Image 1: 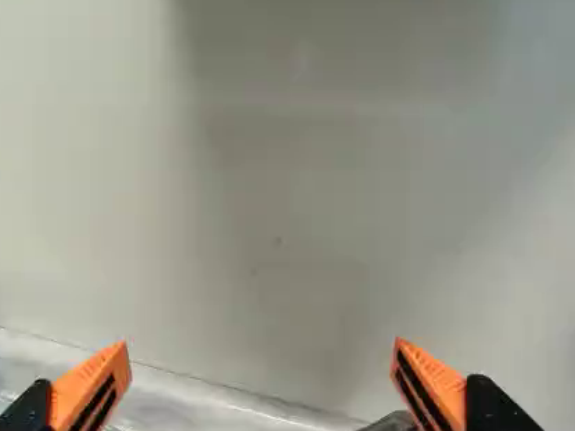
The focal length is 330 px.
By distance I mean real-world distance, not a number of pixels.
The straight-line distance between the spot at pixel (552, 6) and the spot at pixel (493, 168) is 9.1 cm.
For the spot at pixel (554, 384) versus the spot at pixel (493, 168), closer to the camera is the spot at pixel (493, 168).
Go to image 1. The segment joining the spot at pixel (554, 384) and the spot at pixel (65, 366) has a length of 53.1 cm.
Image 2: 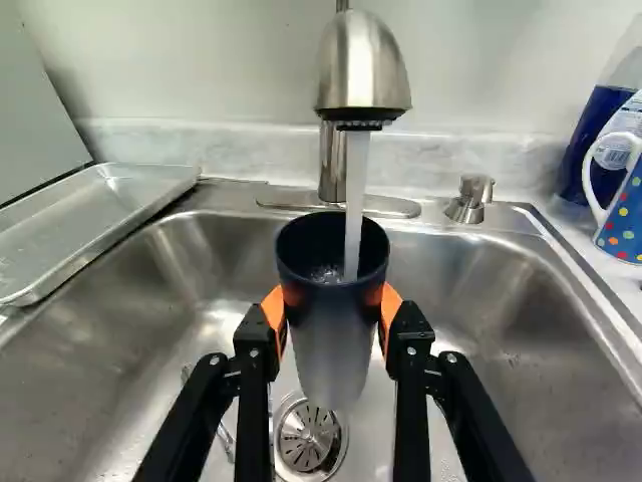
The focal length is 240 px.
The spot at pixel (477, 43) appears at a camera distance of 31.7 cm.
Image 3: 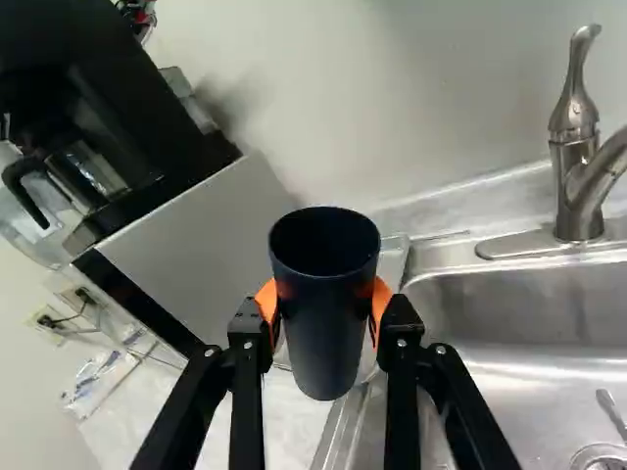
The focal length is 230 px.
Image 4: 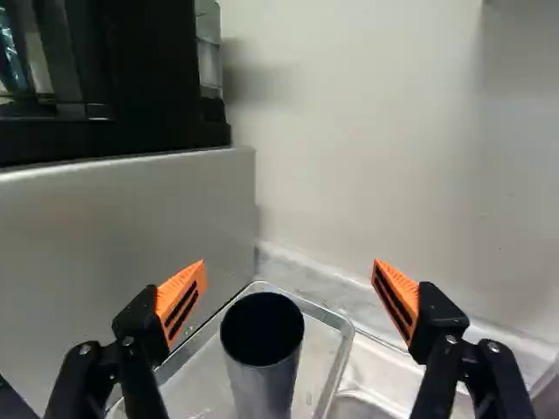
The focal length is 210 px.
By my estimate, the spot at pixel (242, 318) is 24.9 cm from the camera.
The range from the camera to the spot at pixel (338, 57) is 31.9 cm.
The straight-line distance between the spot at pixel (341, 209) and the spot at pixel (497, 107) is 24.9 cm.
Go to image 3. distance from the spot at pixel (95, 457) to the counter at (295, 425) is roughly 49.2 cm
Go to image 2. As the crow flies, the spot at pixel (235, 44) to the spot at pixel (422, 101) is 30.0 cm.
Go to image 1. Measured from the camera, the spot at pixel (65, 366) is 37.3 cm away.
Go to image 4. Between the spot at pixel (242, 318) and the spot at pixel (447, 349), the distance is 20.7 cm.
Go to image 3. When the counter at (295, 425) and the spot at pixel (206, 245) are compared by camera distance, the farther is the spot at pixel (206, 245).
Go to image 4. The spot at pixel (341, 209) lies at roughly 39.7 cm from the camera.
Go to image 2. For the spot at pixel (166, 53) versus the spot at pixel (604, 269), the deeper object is the spot at pixel (166, 53).
